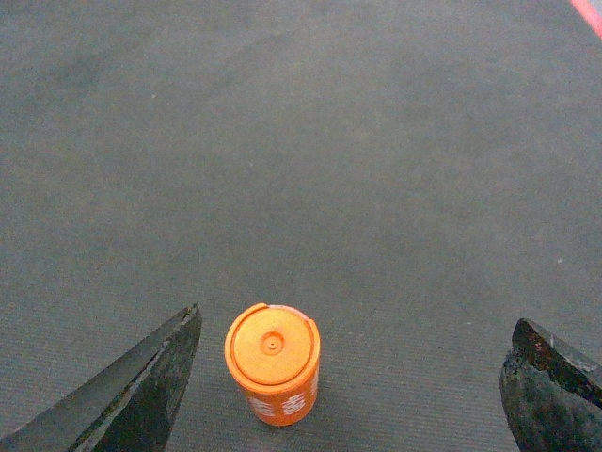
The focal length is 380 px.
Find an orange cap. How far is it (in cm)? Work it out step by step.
Location: (273, 341)
Opposite edges: (225, 361), (318, 368)
Span in the image = √((318 - 225)² + (368 - 361)²) = 93 px
True span ≈ 4.4 cm
Distance = focal length × true span / span in the image = 380 × 4.4 / 93 = 18.0 cm
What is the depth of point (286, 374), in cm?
17.5
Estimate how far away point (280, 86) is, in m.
0.499
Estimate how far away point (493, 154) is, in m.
0.411
